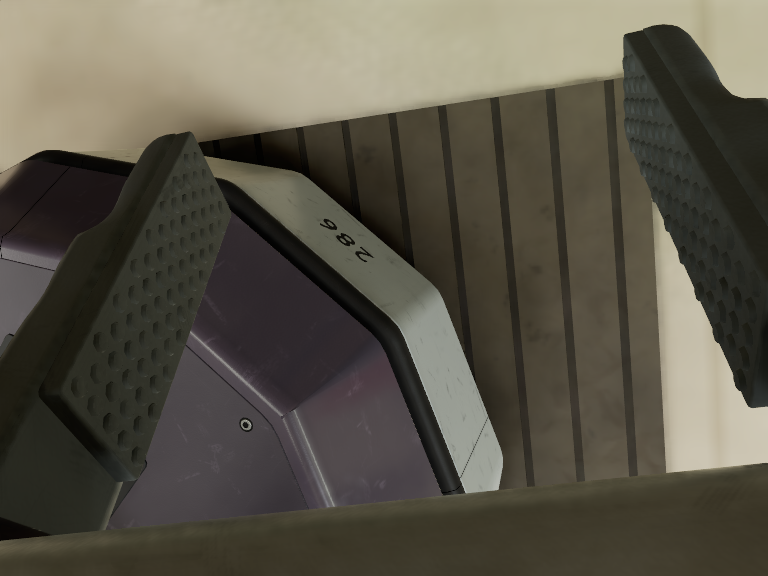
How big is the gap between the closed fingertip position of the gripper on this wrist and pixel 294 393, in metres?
0.256

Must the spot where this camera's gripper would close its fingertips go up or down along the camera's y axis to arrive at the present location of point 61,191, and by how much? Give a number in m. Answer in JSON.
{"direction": "up", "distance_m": 0.028}

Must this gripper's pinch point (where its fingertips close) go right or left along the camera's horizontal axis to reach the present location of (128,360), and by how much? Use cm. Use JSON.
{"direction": "left", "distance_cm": 4.4}

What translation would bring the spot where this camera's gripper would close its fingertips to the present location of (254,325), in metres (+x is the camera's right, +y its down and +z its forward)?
(-0.079, 0.055, 0.246)

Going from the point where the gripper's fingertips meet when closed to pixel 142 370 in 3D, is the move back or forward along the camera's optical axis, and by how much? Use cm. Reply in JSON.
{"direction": "back", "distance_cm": 3.4}

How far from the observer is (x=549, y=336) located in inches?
22.30

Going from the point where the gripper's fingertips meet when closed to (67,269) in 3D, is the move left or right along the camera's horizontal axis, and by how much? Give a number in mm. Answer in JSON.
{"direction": "left", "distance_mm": 56}

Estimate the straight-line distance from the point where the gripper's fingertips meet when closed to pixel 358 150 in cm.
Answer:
45.0

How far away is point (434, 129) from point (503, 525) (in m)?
0.534

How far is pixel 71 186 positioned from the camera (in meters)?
0.438

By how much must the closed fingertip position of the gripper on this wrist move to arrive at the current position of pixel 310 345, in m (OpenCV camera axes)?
(-0.047, 0.067, 0.251)

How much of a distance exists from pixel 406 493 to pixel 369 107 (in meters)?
0.326

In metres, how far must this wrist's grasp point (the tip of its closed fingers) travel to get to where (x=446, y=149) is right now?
0.429

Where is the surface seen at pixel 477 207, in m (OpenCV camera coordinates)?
(0.077, -0.067, 0.562)

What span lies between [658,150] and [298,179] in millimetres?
436

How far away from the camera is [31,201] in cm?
43.0

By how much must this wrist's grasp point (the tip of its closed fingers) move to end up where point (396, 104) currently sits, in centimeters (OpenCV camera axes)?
(0.6, -12.0, 42.7)

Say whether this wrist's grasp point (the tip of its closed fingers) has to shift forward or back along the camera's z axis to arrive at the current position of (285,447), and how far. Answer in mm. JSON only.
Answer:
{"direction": "forward", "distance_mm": 230}

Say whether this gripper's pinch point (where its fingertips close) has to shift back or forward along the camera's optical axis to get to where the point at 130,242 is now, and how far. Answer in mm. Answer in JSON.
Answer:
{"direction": "back", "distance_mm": 29}

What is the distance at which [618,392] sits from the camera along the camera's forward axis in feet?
1.832
